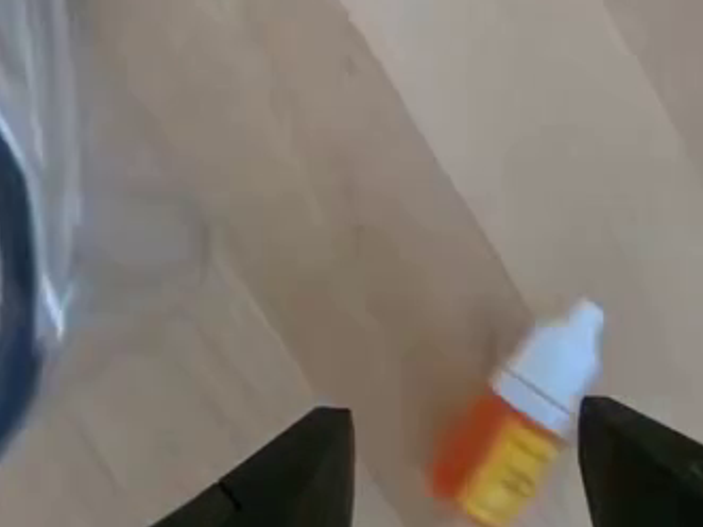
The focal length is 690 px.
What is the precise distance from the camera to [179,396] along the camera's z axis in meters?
0.147

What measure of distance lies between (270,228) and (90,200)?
3.8 centimetres

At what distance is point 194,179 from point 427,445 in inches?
2.92

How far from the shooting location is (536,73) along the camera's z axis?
0.144 m

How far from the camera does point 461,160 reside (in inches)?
5.67

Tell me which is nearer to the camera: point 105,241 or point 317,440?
point 317,440

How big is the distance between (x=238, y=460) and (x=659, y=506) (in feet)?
0.303

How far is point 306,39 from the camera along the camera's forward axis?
14.7 centimetres

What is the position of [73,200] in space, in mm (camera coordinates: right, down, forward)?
(-58, -13, 149)

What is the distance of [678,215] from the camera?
14.1 cm

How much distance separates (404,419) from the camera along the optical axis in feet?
0.471

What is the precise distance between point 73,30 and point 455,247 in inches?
3.58

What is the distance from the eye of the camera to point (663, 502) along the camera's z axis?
0.248 ft

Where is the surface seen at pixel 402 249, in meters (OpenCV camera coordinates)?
(0.011, -0.003, 0.144)

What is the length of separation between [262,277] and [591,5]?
89 mm

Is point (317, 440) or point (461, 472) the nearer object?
point (317, 440)

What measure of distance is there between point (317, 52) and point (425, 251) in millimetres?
47

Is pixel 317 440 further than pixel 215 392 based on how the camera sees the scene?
No

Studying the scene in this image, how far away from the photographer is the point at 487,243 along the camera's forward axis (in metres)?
0.143

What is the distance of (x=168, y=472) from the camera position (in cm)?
14.6

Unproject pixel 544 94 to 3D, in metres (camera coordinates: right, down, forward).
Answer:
(0.041, -0.035, 0.143)
